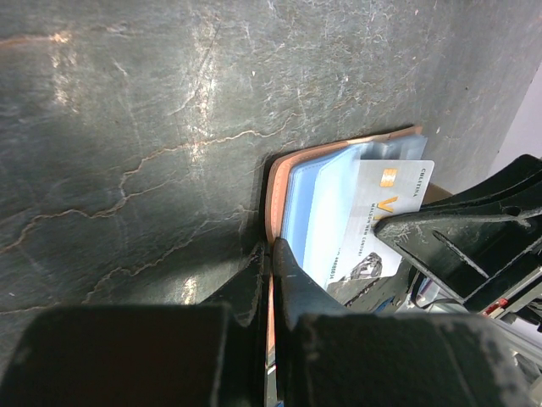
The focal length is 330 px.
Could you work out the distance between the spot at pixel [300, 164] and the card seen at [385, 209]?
Roughly 0.078 meters
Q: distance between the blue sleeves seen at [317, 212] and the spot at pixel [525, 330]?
Roughly 0.721 meters
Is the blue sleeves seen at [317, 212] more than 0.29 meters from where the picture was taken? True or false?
False
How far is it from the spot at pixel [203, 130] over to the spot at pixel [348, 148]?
Roughly 0.087 meters
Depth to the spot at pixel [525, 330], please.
Roughly 0.648 meters
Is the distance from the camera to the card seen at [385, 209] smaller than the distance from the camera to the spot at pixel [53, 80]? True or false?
False
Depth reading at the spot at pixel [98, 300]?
Roughly 0.099 meters
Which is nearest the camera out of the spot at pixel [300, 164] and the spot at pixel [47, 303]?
The spot at pixel [47, 303]
